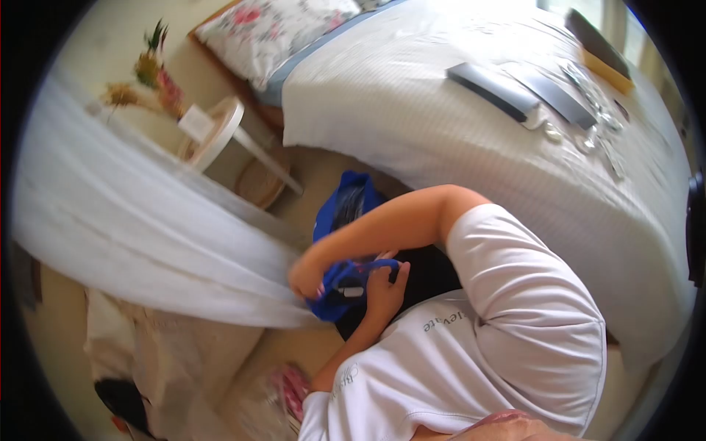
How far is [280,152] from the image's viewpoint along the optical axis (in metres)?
1.048

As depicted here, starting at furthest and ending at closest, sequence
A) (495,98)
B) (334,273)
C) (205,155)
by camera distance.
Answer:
(205,155), (334,273), (495,98)

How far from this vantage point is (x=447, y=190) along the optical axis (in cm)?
28.2

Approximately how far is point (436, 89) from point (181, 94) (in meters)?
0.808

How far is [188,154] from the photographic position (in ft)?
2.278

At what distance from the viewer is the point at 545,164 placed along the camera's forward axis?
0.258 meters

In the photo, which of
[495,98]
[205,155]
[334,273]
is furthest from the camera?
[205,155]

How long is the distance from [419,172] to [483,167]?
0.159 meters

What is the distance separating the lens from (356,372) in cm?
26.0

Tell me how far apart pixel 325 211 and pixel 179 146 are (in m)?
0.834

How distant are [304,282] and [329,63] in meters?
0.598

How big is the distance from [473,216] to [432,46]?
1.710 ft

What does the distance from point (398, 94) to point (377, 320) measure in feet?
1.461

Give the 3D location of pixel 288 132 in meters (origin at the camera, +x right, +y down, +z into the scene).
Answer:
(-0.236, -0.329, 0.694)

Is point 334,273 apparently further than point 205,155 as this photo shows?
No

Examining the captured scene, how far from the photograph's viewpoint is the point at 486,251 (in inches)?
8.04

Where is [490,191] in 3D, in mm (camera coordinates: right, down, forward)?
(238, -68, 356)

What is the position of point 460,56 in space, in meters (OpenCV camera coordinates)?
(0.247, -0.421, 0.390)

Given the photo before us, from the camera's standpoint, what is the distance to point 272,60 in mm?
626

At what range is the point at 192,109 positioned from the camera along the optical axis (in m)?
0.560

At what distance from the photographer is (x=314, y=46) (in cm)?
68.1
